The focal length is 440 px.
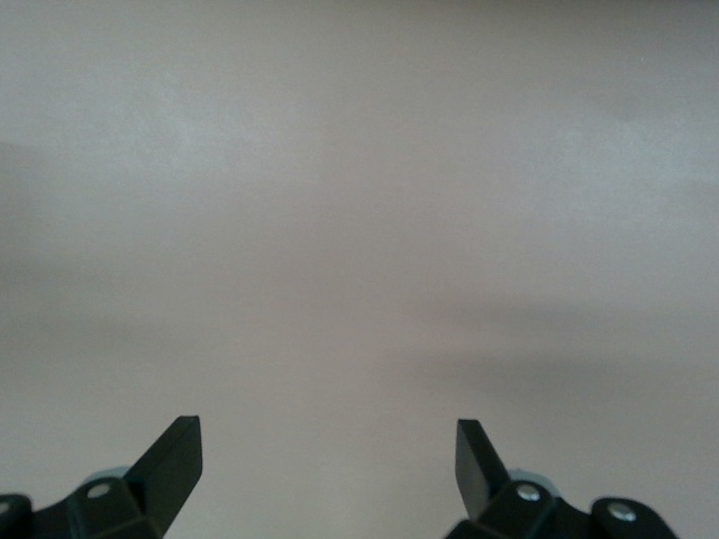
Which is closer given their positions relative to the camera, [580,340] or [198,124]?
[198,124]

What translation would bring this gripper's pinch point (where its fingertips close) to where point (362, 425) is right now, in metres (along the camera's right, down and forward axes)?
(0.011, 0.146, 0.416)

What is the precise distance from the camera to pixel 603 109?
0.523 metres

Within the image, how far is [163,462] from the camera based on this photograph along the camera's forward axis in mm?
121

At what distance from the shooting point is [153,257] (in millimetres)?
549

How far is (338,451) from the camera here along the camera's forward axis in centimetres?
58.5

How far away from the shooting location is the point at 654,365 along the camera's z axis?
1.857ft

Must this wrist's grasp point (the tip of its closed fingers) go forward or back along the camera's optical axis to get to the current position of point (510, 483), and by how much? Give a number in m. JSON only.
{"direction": "back", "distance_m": 0.053}

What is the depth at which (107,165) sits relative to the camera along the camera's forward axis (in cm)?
53.4

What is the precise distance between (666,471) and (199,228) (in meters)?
0.700

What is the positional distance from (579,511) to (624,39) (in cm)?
58.6

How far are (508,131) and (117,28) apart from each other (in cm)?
48.3

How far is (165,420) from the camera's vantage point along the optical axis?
0.580 metres

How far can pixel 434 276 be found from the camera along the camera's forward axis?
55.2cm

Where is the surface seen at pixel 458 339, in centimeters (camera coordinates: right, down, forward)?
(12.5, 8.9, 56.3)

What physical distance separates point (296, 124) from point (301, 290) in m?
0.205

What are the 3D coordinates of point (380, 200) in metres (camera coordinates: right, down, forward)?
(0.022, -0.088, 0.539)

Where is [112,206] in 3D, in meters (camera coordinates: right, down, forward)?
(-0.313, -0.082, 0.541)

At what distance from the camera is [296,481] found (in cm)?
59.1

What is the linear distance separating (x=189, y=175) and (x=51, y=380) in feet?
1.090

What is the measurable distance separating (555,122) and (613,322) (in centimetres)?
26.5

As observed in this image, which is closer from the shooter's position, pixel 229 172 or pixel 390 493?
pixel 229 172

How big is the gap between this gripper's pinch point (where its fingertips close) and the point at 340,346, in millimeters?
403

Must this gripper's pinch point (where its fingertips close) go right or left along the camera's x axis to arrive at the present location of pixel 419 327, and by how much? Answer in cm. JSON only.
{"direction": "right", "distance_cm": 8.4}
